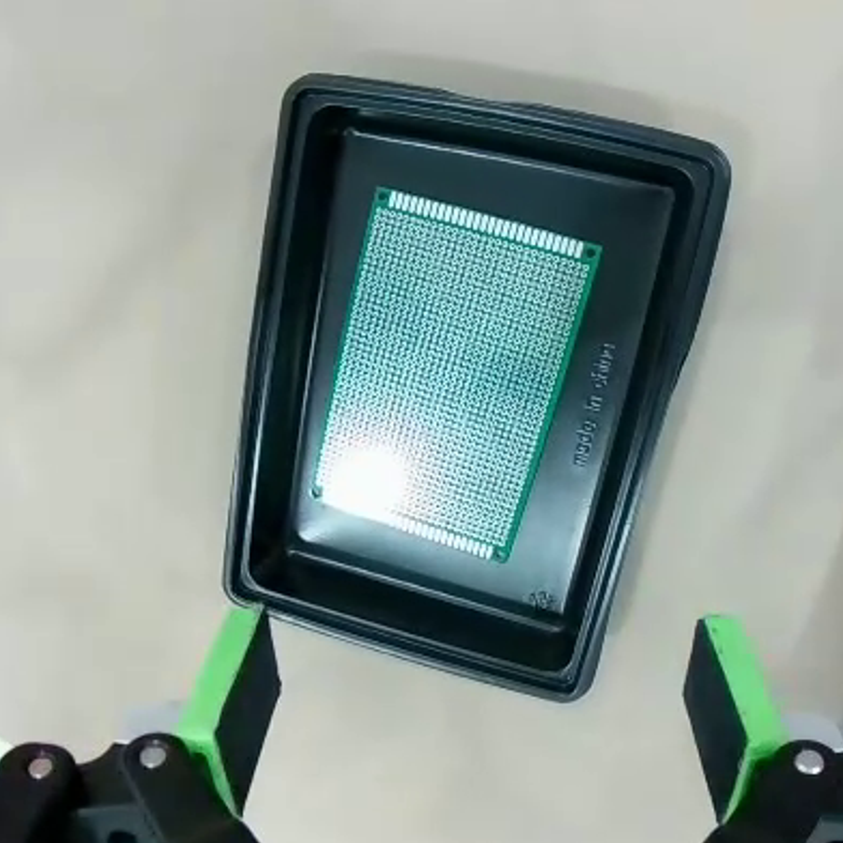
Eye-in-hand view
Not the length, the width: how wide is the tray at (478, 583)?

Best guess: 13.3 cm.

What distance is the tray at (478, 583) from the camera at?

About 28.4 cm from the camera.

